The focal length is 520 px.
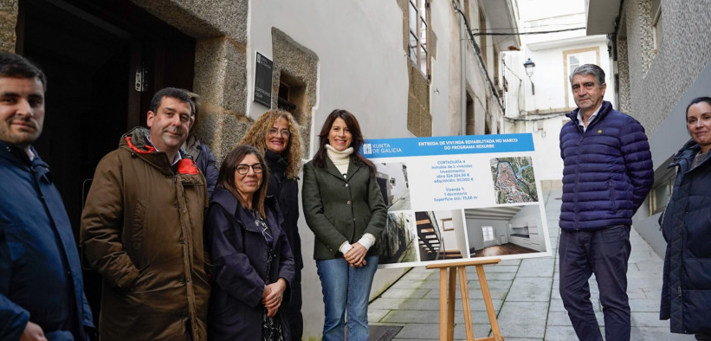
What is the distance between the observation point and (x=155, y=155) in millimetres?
2113

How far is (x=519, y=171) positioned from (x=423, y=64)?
464cm

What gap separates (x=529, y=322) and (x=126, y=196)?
3.45 m

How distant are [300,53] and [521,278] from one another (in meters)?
3.66

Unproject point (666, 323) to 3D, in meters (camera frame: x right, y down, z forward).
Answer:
(2.44, 1.20, 4.00)

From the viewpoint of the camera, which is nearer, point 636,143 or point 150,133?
point 150,133

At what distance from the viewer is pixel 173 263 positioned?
2058mm

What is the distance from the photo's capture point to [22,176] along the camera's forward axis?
1.45 meters

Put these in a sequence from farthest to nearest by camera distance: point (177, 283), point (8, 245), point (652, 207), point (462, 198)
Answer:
point (652, 207), point (462, 198), point (177, 283), point (8, 245)

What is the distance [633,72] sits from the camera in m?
8.75

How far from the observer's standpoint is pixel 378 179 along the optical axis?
3298 millimetres

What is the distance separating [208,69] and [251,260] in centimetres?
135

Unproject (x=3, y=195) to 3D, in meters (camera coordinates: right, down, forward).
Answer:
(-0.90, 0.06, 1.34)

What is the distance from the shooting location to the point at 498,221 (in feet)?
11.1

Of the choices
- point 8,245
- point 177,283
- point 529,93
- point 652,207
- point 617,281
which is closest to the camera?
point 8,245

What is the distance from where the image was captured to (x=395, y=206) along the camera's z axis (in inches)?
132

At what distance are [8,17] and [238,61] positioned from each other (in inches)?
56.9

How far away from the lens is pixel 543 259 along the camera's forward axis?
6741 mm

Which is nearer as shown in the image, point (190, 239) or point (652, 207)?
point (190, 239)

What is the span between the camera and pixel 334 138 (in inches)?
121

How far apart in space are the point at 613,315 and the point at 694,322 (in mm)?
571

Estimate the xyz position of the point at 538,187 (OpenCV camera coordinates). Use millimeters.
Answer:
(1233, 114, 3472)

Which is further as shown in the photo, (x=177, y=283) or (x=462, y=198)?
(x=462, y=198)
